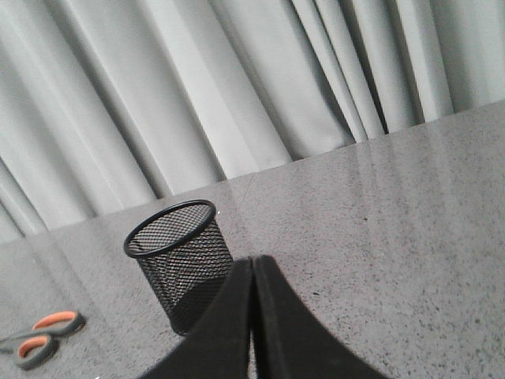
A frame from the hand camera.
Moving straight along its axis, the tool tip reaches the level of the scissors at 30,347 after 24.5 cm.
Relative to the end effector, the scissors at 30,347 falls on the left.
Seen from the hand camera, aiming at the scissors at 30,347 calls for a shift down.
